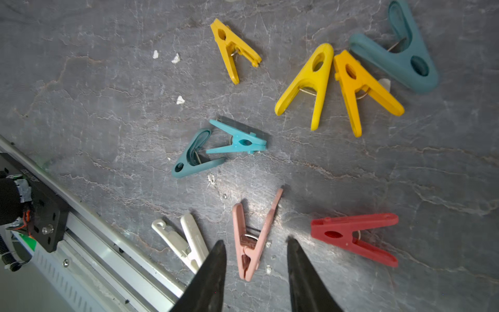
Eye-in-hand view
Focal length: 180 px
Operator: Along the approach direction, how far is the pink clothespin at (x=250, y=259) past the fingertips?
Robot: 35 mm
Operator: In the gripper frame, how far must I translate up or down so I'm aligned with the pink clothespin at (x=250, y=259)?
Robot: down: 58 mm
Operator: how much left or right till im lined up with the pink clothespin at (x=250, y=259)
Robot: left: 3 mm
